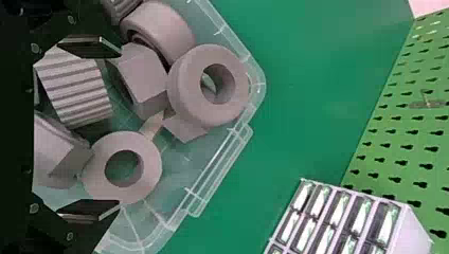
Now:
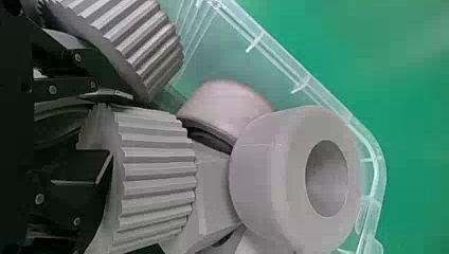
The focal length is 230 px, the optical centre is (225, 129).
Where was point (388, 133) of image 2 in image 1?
[306, 84]
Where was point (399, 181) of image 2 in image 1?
[306, 119]
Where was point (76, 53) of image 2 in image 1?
out of view
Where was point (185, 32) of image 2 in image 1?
out of view
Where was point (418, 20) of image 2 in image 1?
out of view
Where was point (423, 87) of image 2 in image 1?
[346, 53]
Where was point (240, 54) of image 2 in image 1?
[185, 3]
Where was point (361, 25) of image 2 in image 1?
out of view
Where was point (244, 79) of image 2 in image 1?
[187, 21]
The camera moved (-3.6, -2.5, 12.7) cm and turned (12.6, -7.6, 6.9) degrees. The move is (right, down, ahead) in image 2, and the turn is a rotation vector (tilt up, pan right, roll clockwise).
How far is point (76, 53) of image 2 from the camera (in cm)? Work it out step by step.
In image 1: out of view, so can't triangulate
Depth by eye ≈ 12.4 cm
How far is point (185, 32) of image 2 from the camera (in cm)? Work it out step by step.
In image 1: out of view, so can't triangulate
Depth by eye ≈ 18.6 cm
